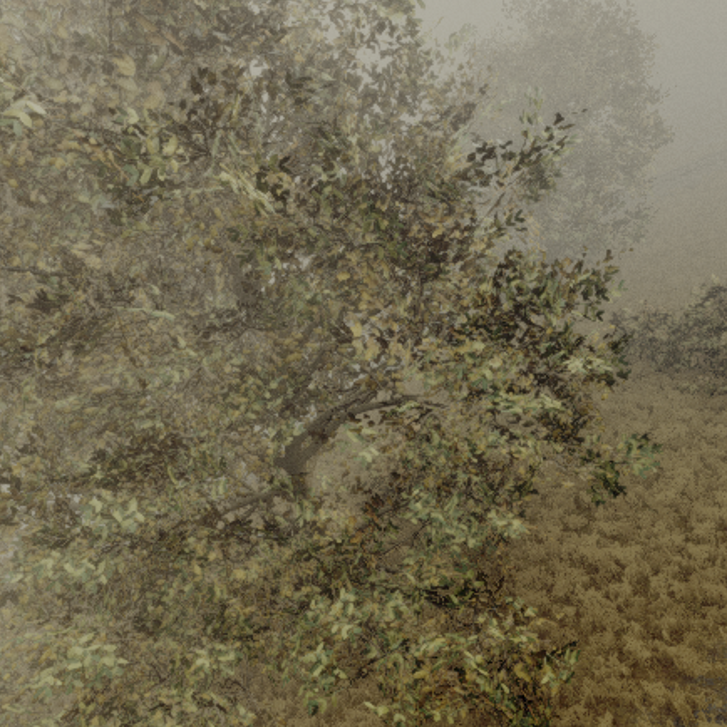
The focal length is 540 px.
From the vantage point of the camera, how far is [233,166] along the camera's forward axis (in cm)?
480

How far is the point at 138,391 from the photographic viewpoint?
7.95 m

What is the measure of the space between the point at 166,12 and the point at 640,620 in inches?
553

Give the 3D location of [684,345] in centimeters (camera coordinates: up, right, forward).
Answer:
(70, 1119, 1882)

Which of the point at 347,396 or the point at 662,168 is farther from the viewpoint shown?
the point at 662,168

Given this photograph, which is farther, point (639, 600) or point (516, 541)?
point (516, 541)

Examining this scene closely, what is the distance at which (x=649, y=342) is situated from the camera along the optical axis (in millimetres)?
19366

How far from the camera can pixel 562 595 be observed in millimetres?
12727

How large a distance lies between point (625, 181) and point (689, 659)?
70.7 feet

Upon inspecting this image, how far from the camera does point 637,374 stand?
2010 cm

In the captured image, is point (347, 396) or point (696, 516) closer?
point (347, 396)

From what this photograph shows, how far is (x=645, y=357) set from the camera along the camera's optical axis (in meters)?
20.4

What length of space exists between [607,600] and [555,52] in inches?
783

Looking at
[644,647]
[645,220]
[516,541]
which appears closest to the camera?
[644,647]

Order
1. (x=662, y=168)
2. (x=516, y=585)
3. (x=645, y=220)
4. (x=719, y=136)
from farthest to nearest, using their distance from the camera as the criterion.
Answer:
(x=719, y=136) > (x=662, y=168) > (x=645, y=220) > (x=516, y=585)

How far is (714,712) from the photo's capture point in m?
10.1

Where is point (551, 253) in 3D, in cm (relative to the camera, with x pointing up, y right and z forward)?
(566, 950, 2684)

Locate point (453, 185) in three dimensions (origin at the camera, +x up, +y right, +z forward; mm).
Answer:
(2089, 1031, 6078)

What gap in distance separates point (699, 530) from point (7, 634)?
48.2 ft

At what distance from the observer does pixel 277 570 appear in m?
9.31

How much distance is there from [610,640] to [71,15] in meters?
13.8

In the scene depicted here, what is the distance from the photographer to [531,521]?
50.6 feet

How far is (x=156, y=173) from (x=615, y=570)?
1317 cm
